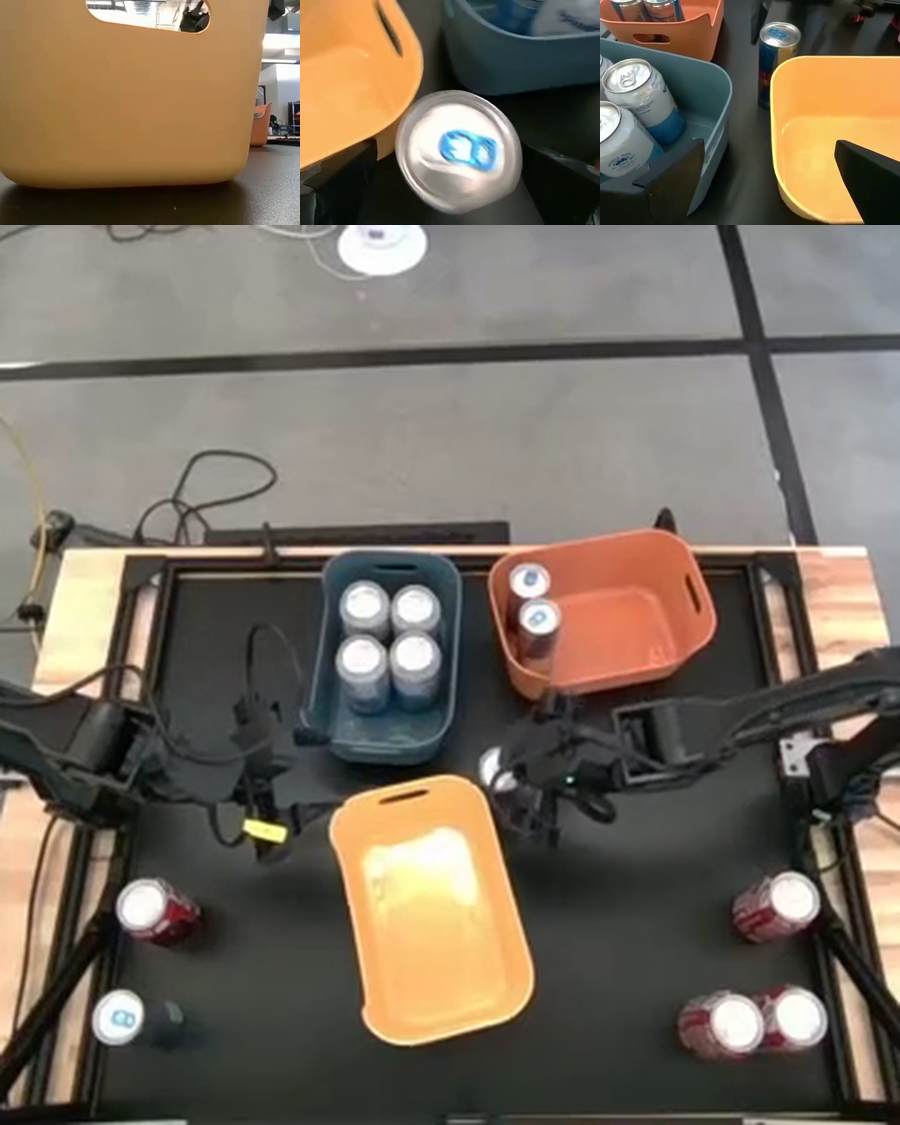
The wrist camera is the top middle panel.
How far apart are the fingertips and the lone blue can located at (456,148)?
17 mm

